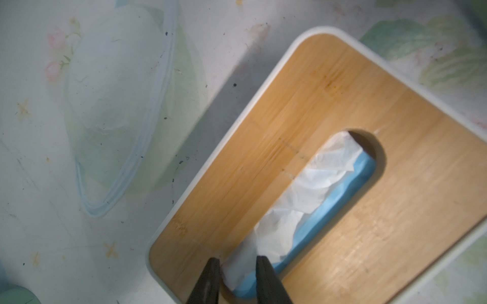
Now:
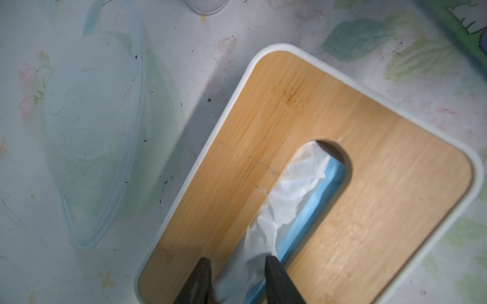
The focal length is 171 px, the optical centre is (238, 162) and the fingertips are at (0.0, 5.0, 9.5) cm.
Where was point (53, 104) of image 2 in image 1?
[79, 71]
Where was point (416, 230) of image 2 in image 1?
[443, 234]
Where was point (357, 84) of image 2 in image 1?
[402, 76]
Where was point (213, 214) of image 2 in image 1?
[234, 192]
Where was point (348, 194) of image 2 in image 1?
[378, 188]
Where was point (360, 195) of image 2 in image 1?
[390, 190]
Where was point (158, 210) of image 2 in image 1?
[170, 189]
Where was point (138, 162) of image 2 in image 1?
[155, 138]
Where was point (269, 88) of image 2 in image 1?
[309, 70]
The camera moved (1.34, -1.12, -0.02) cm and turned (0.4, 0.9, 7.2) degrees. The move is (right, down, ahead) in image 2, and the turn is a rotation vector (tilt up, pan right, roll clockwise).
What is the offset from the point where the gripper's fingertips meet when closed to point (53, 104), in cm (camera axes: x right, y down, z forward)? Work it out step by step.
In image 1: (79, 71)
Lens distortion: small, but non-square pixels can throw off triangulation
Estimated depth ≈ 20.1 cm
Right of the camera ≈ -21.7 cm
Down from the camera ≈ -6.5 cm
From the fingertips = (right, down, depth) - fingertips = (-21.7, -6.5, 20.1) - (0.0, 5.0, 9.5) = (-21.7, -11.5, 10.6) cm
If I closed now, would that point be between the fingertips? no
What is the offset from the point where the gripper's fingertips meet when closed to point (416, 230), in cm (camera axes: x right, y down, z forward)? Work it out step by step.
In image 1: (443, 234)
Lens distortion: small
With the camera's turn undone = (443, 234) rotated by (-0.4, -0.9, -7.2) degrees = (444, 208)
Parallax in x = 444 - 416 = 28 px
Pixels from centre = 444 - 238 = 206 px
Depth = (focal length × move right - pixels from centre × move ahead) / parallax = (171 × 1.34 - 206 × (-0.02)) / 28 = (229.14 - (-4.12)) / 28 = 233.26 / 28 = 8.3 cm
Right of the camera ≈ 8.7 cm
Down from the camera ≈ 3.1 cm
From the fingertips = (right, down, depth) - fingertips = (8.7, 3.1, 8.3) - (0.0, 5.0, 9.5) = (8.7, -1.9, -1.2) cm
If I closed now, would that point be between the fingertips? no
